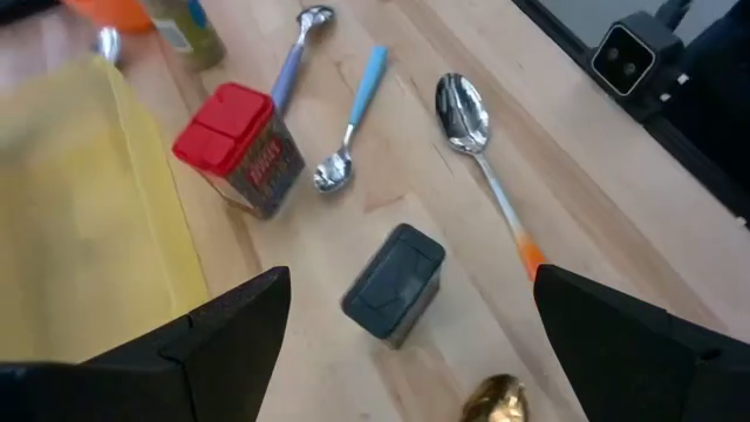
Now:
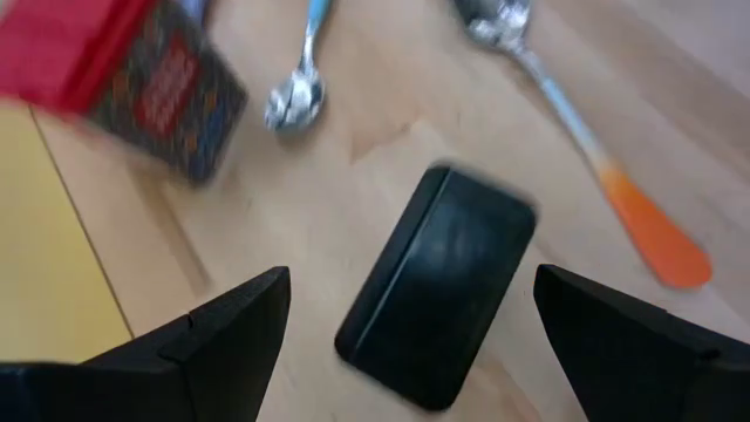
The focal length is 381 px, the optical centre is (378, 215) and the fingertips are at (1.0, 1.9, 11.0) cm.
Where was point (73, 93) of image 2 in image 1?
[224, 166]
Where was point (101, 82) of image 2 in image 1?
[238, 160]
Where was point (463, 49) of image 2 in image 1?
[445, 152]
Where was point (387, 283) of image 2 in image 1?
[359, 291]
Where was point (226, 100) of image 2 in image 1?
[292, 168]
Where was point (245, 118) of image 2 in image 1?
[301, 178]
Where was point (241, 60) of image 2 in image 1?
[302, 141]
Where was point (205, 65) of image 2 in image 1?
[284, 146]
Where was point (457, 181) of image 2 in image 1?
[411, 233]
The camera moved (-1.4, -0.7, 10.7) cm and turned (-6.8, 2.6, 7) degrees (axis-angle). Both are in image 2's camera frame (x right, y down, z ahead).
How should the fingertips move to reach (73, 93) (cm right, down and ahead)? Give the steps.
Match in image 1: (224, 166)
Lens distortion: small
Corrected for the turn = (224, 166) rotated by (6.8, -2.6, -7) degrees = (192, 139)
Parallax in x = 192 − 73 = 119 px
Pixels from centre = 192 − 378 = -186 px
Depth = (focal length × move right − pixels from centre × move ahead) / parallax = (381 × (-1.4) − (-186) × 10.7) / 119 = (-533.4 − (-1990.2)) / 119 = 1456.8 / 119 = 12.2 cm
Right of the camera ≈ -9.9 cm
Down from the camera ≈ -4.0 cm
From the fingertips = (right, down, depth) − fingertips = (-9.9, -4.0, 12.2) − (1.0, 1.9, 11.0) = (-10.9, -5.9, 1.2) cm
Between the fingers? no
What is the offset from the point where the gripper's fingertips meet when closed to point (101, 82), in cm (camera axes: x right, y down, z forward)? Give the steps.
Match in image 1: (238, 160)
Lens distortion: small
Corrected for the turn = (238, 160) rotated by (6.8, -2.6, -7) degrees = (206, 131)
Parallax in x = 206 − 101 = 105 px
Pixels from centre = 206 − 378 = -172 px
Depth = (focal length × move right − pixels from centre × move ahead) / parallax = (381 × (-1.4) − (-172) × 10.7) / 105 = (-533.4 − (-1840.4)) / 105 = 1307 / 105 = 12.4 cm
Right of the camera = (x − centre x) × depth / focal length = (101 − 378) × 12.4 / 381 = -9.0 cm
Down from the camera = (y − centre y) × depth / focal length = (82 − 215) × 12.4 / 381 = -4.3 cm
From the fingertips = (right, down, depth) − fingertips = (-9.0, -4.3, 12.4) − (1.0, 1.9, 11.0) = (-10.0, -6.2, 1.4) cm
Between the fingers? no
